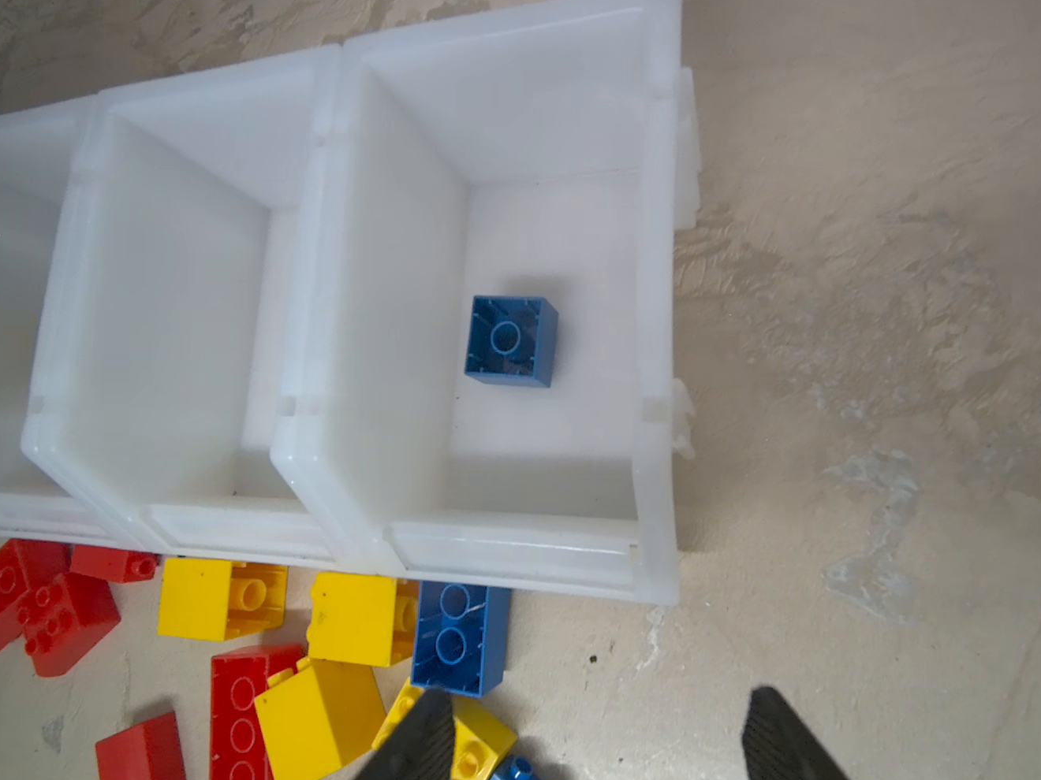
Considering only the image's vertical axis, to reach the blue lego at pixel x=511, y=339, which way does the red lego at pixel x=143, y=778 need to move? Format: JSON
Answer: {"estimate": "up"}
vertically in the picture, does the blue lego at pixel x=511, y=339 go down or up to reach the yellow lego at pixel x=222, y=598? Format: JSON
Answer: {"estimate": "down"}
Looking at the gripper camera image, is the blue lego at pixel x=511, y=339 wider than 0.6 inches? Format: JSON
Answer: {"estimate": true}
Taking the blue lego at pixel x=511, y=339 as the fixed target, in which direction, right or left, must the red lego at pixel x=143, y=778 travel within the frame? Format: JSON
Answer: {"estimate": "right"}
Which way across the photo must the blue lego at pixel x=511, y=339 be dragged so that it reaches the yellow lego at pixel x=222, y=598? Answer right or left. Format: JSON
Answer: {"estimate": "left"}
